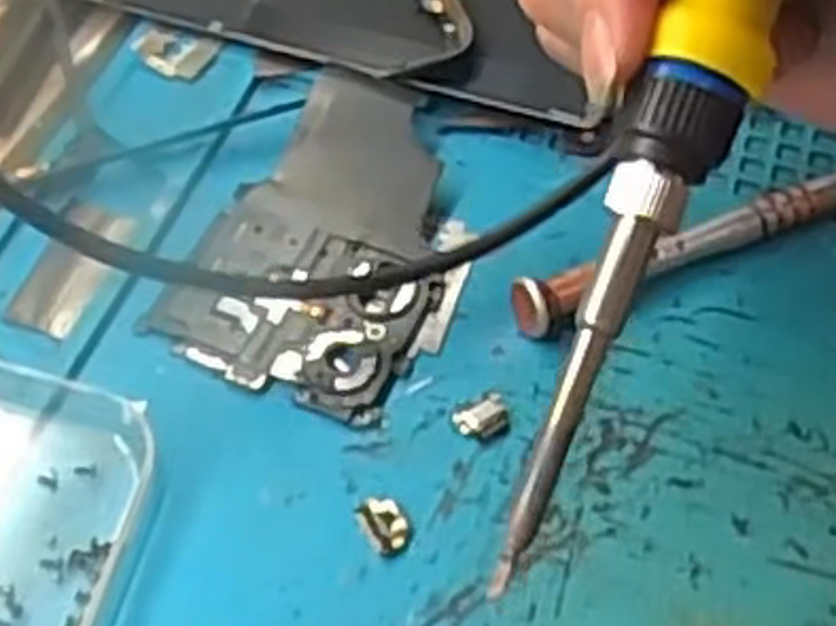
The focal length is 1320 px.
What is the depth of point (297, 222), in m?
0.31
